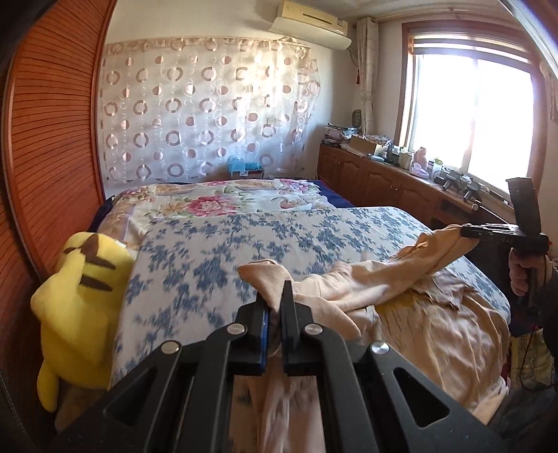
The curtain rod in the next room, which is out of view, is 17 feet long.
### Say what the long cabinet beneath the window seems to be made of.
It seems to be made of brown wood.

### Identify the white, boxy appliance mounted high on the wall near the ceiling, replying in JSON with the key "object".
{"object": "air conditioner"}

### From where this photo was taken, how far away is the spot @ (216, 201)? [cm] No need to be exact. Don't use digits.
one hundred eighteen centimetres

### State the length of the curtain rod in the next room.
The curtain rod in the next room is 17 feet long.

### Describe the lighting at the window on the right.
Very bright, overexposed daylight

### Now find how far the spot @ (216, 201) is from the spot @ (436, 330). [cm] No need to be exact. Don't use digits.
one hundred sixteen centimetres

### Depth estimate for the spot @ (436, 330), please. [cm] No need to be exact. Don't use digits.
twenty centimetres

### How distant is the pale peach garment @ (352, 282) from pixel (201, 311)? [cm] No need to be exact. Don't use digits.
nineteen centimetres

